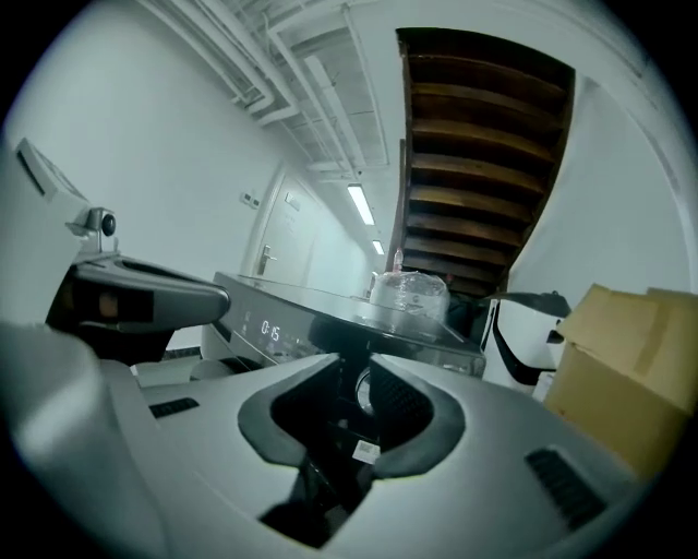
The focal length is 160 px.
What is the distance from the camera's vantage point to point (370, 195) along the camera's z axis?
8.613 ft

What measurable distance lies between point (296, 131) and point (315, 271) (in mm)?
1996

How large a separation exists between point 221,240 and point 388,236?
3509 millimetres

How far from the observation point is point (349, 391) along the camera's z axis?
0.169 m

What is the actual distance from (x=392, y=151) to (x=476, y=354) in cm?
193.8

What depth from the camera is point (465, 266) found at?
1687mm

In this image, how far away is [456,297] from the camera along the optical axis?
1.538m

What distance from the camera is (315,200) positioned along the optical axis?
2.286 meters

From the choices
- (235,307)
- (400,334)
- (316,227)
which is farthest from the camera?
(316,227)

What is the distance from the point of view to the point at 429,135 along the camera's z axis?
35.94 inches

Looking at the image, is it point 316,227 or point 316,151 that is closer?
point 316,151

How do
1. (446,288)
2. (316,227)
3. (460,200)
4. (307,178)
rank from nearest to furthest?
(446,288) < (460,200) < (307,178) < (316,227)

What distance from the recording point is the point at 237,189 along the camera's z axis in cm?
121.1

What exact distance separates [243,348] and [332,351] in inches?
7.10

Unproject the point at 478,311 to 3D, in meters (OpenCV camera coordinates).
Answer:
(1.001, 0.279, 1.079)

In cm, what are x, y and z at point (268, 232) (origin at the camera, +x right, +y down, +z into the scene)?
(-88.8, -48.2, 166.5)

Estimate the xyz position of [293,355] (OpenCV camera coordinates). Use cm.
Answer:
(-7.7, 10.9, 20.7)

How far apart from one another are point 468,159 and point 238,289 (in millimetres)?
1617

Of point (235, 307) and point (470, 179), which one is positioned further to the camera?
point (470, 179)

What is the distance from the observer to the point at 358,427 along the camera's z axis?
0.503 ft

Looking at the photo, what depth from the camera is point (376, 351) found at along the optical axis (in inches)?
6.84

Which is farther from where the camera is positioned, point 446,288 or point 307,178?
point 307,178

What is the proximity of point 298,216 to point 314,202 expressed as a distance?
16.64 inches
